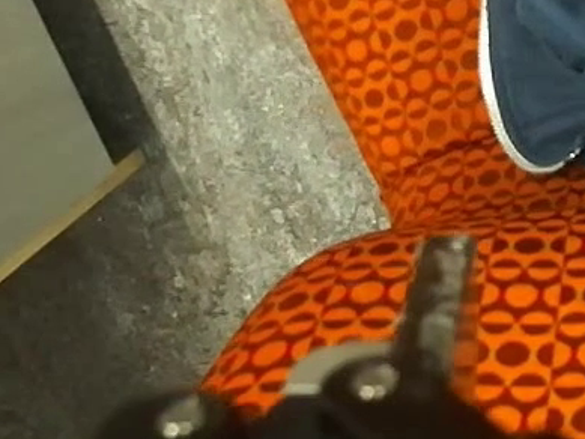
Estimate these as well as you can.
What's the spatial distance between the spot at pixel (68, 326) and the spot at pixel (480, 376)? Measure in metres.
1.13 m.

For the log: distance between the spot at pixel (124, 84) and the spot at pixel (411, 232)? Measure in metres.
0.83 m.

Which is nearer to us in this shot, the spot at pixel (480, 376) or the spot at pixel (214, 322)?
The spot at pixel (480, 376).

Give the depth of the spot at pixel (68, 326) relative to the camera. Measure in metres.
1.47 m.

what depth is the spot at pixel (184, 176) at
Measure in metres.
1.31 m.

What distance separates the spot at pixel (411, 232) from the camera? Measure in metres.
0.50 m.

